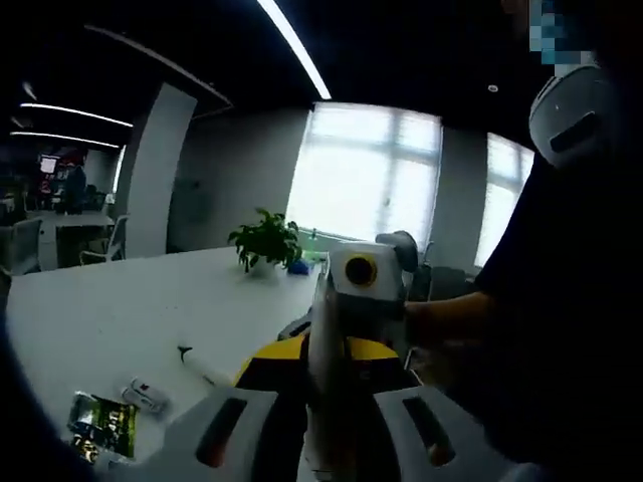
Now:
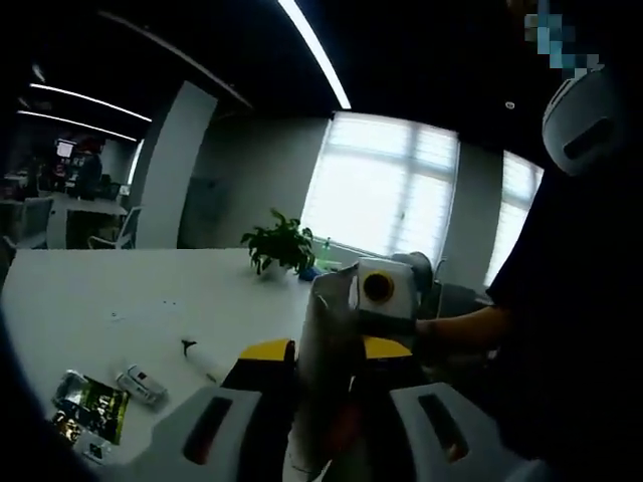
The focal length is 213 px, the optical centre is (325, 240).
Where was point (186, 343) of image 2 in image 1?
[182, 350]
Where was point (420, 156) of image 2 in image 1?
[403, 141]
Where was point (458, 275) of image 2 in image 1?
[447, 257]
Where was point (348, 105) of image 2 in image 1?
[328, 96]
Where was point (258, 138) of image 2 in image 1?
[239, 134]
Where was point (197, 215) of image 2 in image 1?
[184, 217]
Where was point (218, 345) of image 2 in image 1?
[213, 348]
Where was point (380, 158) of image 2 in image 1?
[362, 146]
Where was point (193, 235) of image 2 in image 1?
[181, 238]
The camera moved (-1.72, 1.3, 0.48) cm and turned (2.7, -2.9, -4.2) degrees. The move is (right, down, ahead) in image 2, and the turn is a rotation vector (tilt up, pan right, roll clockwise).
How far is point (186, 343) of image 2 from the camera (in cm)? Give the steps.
Match in image 1: (182, 350)
Lens distortion: too large to triangulate
Estimated depth ≈ 38.4 cm
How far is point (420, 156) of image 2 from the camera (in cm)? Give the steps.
Match in image 1: (403, 141)
Lens distortion: too large to triangulate
Estimated depth ≈ 229.7 cm
